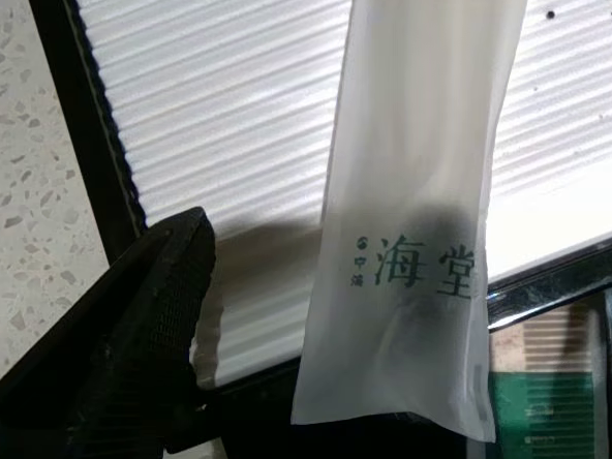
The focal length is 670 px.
Tell me the distance from the camera to the spot at [564, 271]. (in inches)
Maybe 5.2in.
Tell me the distance from the camera to the spot at [283, 11]. (in inches)
Maybe 6.0in.
Tell me the distance from the camera to the spot at [495, 151]. (in inches)
Maybe 5.4in.
Tell me the distance from the camera to the spot at [293, 366]. (in inches)
Maybe 5.4in.
Tell me the distance from the camera to the spot at [472, 214]. (in inches)
Maybe 4.8in.
